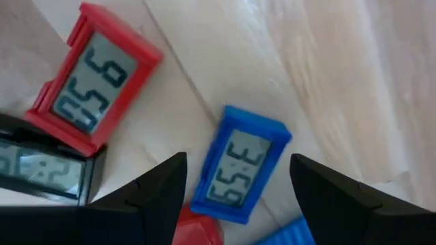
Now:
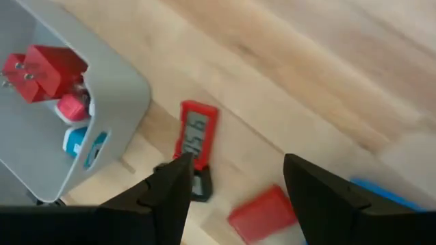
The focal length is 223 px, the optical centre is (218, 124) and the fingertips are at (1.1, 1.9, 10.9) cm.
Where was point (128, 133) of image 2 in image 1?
out of view
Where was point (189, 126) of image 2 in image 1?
[87, 64]
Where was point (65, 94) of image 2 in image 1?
out of view
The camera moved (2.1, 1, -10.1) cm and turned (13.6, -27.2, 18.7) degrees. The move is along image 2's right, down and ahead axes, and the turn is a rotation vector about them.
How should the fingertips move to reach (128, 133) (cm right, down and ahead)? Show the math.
In image 1: out of view, so can't triangulate
Estimated depth ≈ 25.0 cm
Right of the camera = (x - centre x) · depth / focal length = (128 - 218) · 25.0 / 223 = -10.1 cm
Down from the camera = (y - centre y) · depth / focal length = (133 - 124) · 25.0 / 223 = 1.0 cm
Offset = (right, down, depth) - fingertips = (-10.1, 1.0, 25.0) - (1.1, 1.9, 10.9) = (-11.2, -0.9, 14.1) cm
Between the fingers? no
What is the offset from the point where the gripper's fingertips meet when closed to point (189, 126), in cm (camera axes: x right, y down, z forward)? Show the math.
In image 1: (87, 64)
Lens distortion: small
With the camera's turn undone = (87, 64) rotated by (-13.6, 27.2, -18.7) degrees = (203, 145)
Parallax in y = 145 - 126 = 19 px
Pixels from centre = 145 - 124 = 21 px
Depth = (focal length · move down - pixels from centre · move ahead) / parallax = (223 · 1 - 21 · (-10.1)) / 19 = (223 - (-212.1)) / 19 = 435.1 / 19 = 22.9 cm
Right of the camera = (x - centre x) · depth / focal length = (189 - 218) · 22.9 / 223 = -3.0 cm
Down from the camera = (y - centre y) · depth / focal length = (126 - 124) · 22.9 / 223 = 0.2 cm
Offset = (right, down, depth) - fingertips = (-3.0, 0.2, 22.9) - (1.1, 1.9, 10.9) = (-4.1, -1.7, 12.0) cm
Between the fingers? no
